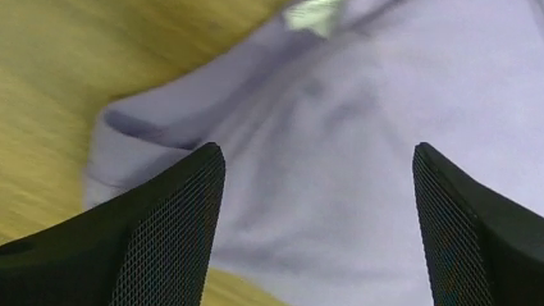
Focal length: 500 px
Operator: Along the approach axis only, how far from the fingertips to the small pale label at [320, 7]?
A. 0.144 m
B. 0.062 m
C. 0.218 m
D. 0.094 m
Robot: B. 0.062 m
